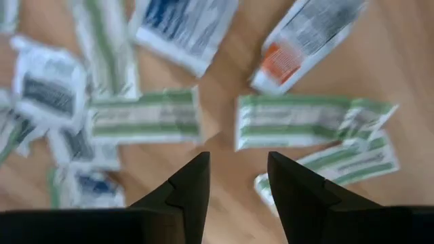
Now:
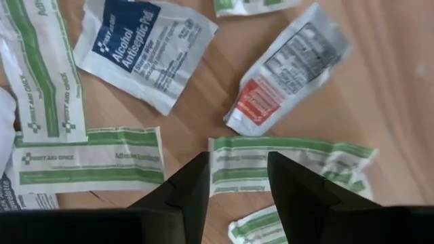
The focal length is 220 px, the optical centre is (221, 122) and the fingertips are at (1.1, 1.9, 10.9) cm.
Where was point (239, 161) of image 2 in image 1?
[263, 118]
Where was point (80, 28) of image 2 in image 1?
[134, 4]
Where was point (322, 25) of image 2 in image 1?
out of view
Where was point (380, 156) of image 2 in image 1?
[400, 112]
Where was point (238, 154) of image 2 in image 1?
[262, 112]
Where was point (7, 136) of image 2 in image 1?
[83, 97]
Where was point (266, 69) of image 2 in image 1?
[286, 32]
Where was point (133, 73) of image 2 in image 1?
[174, 41]
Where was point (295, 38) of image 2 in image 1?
[311, 1]
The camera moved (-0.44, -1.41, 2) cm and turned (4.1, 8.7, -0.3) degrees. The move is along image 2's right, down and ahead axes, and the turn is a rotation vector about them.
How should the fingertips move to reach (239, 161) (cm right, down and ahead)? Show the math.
In image 1: (263, 118)
Lens distortion: small
Corrected for the turn = (263, 118) rotated by (-4.1, -8.7, 0.3) degrees = (229, 134)
Parallax in y = 134 − 161 = -27 px
Pixels from centre = 134 − 122 = 12 px
Depth = (focal length × move down − pixels from centre × move ahead) ÷ parallax = (220 × (-1.41) − 12 × 2) ÷ (-27) = (-310.2 − 24) ÷ (-27) = -334.2 ÷ (-27) = 12.4 cm
Right of the camera = (x − centre x) × depth ÷ focal length = (239 − 221) × 12.4 ÷ 220 = 1.0 cm
Down from the camera = (y − centre y) × depth ÷ focal length = (161 − 122) × 12.4 ÷ 220 = 2.2 cm
From the fingertips = (right, down, depth) − fingertips = (1.0, 2.2, 12.4) − (1.1, 1.9, 10.9) = (-0.1, 0.3, 1.5) cm
Would closing now pinch that exact spot? maybe
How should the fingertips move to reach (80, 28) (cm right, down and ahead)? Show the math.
In image 1: (134, 4)
Lens distortion: small
Corrected for the turn = (134, 4) rotated by (-4.1, -8.7, 0.3) degrees = (97, 15)
Parallax in x = 97 − 80 = 17 px
Pixels from centre = 97 − 221 = -124 px
Depth = (focal length × move right − pixels from centre × move ahead) ÷ parallax = (220 × (-0.44) − (-124) × 2) ÷ 17 = (-96.8 − (-248)) ÷ 17 = 151.2 ÷ 17 = 8.9 cm
Right of the camera = (x − centre x) × depth ÷ focal length = (80 − 221) × 8.9 ÷ 220 = -5.7 cm
Down from the camera = (y − centre y) × depth ÷ focal length = (28 − 122) × 8.9 ÷ 220 = -3.8 cm
From the fingertips = (right, down, depth) − fingertips = (-5.7, -3.8, 8.9) − (1.1, 1.9, 10.9) = (-6.8, -5.7, -2.0) cm
Would closing now pinch that exact spot? no
